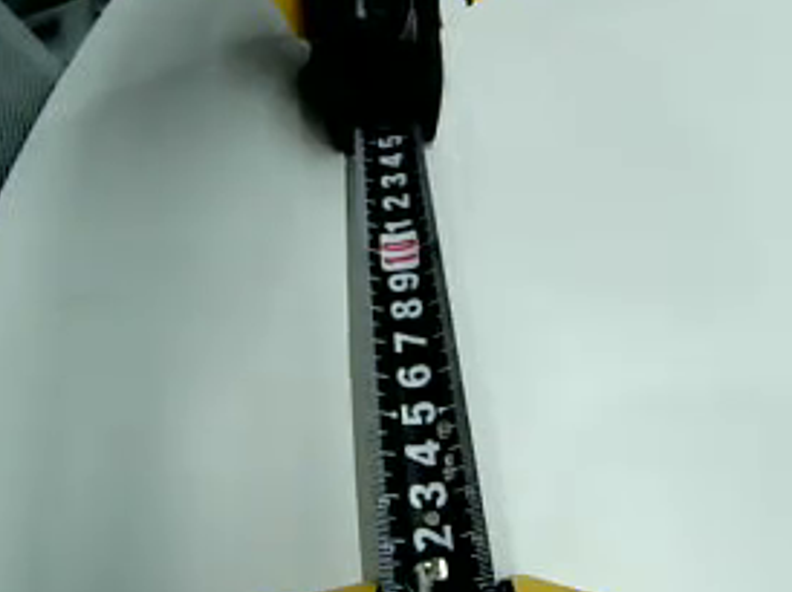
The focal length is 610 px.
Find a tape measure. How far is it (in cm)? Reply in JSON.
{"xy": [432, 558], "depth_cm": 11.7}
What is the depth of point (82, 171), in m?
0.21
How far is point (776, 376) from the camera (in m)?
0.15
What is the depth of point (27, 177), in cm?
21.3
